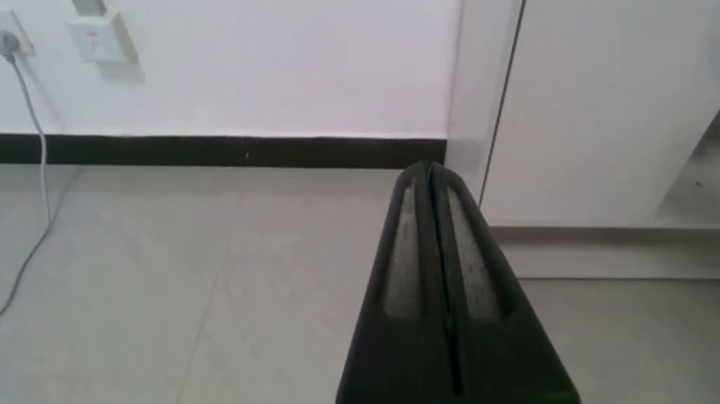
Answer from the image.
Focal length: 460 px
Locate the floor and estimate the distance from the camera (mm).
[155, 306], 579 millimetres
Depth estimate for the spot at pixel [237, 358], please. No need to be exact. Answer in a sentence.
From the viewpoint of this photo, the spot at pixel [237, 358] is 531 millimetres away.
What is the direct line distance between the spot at pixel [681, 91] and the spot at pixel [548, 131]? No need to be exact. Answer in a sentence.
A straight line from the spot at pixel [681, 91] to the spot at pixel [548, 131] would be 117 millimetres long.
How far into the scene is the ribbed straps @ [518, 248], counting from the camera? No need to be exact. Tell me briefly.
The camera can't see the ribbed straps from here.
